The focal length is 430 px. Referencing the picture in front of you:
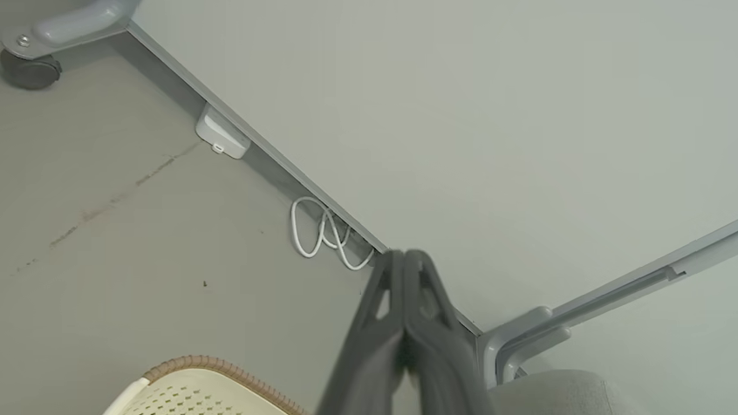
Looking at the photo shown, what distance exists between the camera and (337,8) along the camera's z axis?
657 millimetres

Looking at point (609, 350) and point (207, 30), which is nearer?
point (207, 30)

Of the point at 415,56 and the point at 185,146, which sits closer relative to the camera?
the point at 415,56

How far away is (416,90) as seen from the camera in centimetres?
69.6

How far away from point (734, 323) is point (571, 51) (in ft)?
2.258

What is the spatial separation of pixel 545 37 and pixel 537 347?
68.0cm

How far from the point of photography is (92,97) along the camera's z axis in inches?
27.33

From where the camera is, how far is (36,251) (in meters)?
0.514

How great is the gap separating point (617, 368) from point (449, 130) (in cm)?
71.5

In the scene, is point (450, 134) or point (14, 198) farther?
point (450, 134)

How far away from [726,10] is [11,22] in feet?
3.359

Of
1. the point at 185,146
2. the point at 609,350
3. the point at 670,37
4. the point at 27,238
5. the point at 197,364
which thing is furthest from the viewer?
the point at 609,350

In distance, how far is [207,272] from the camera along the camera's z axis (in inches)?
25.58

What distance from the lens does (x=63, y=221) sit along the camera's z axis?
0.553 metres

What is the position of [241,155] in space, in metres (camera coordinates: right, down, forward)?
(-0.238, -0.097, 0.842)

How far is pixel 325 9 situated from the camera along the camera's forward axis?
66.2 cm

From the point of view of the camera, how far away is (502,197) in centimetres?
76.4

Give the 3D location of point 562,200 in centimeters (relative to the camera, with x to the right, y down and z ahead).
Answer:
(35.2, -1.2, 74.2)

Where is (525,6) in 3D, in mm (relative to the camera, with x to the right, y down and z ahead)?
(223, -287, 598)

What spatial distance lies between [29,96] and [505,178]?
2.373 feet

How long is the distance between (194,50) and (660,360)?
1143 mm

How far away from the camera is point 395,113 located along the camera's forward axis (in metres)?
0.725

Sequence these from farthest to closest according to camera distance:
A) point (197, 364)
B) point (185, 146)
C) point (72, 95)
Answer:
point (185, 146), point (72, 95), point (197, 364)
